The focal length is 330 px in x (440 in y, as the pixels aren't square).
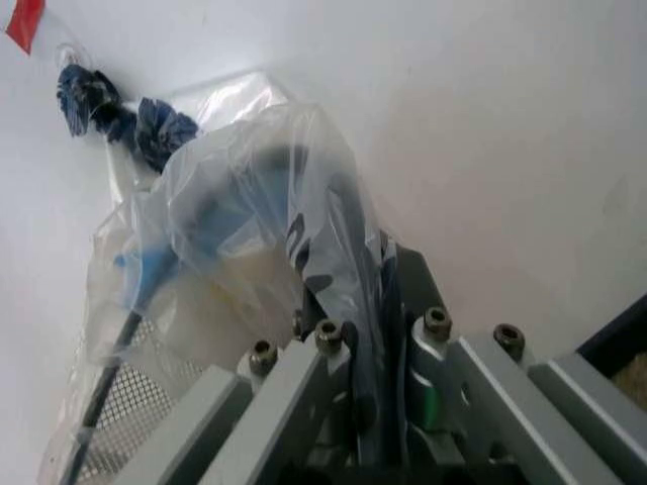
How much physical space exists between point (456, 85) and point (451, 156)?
0.171 ft

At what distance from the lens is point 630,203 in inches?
13.52

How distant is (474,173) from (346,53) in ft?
0.53

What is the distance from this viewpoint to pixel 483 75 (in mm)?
316

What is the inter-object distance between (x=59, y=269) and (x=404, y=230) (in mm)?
433

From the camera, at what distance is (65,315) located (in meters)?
0.44

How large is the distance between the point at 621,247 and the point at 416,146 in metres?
0.24

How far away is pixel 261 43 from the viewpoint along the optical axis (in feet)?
1.05

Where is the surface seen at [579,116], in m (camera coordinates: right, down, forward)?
(0.256, -0.095, 0.322)

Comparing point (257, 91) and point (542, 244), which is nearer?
point (257, 91)

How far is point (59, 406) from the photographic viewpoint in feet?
1.61

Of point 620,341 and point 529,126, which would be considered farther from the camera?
point 620,341

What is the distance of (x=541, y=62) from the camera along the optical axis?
0.31m

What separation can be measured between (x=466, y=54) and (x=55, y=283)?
0.53m

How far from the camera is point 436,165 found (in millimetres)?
344

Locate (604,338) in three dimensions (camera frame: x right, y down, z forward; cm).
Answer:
(34.1, 8.5, 39.1)

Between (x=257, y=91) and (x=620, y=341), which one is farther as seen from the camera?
(x=620, y=341)

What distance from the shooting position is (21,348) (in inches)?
18.14

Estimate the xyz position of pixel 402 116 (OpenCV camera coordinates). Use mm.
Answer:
(83, -97, 332)

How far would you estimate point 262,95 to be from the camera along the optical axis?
0.31 meters

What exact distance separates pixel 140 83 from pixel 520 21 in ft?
1.23
